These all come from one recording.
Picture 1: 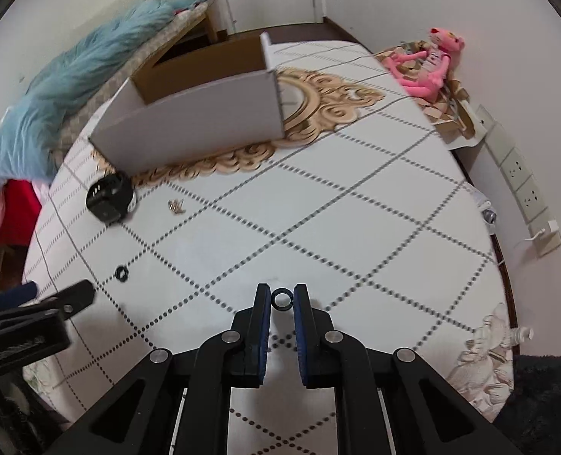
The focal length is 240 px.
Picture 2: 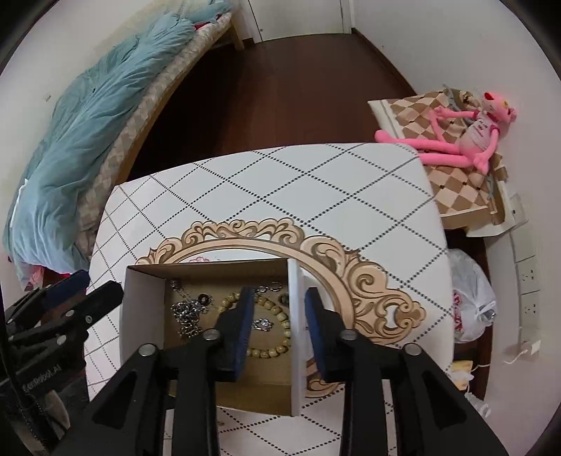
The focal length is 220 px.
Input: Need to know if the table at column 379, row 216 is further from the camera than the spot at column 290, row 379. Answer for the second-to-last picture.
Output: Yes
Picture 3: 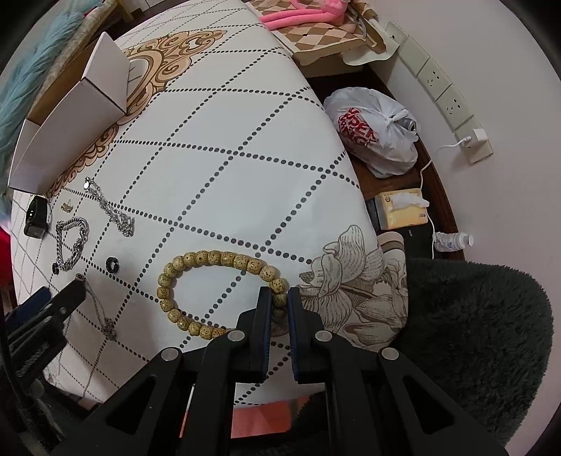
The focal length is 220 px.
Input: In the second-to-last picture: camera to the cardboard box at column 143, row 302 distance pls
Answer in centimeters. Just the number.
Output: 20.3
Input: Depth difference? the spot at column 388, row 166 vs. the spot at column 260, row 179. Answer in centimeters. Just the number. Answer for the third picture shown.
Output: 36.4
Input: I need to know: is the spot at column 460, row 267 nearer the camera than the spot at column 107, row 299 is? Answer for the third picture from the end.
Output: Yes
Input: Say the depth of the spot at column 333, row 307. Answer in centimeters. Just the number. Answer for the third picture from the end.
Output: 13.5
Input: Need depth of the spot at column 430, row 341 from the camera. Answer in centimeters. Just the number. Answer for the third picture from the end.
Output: 11.4
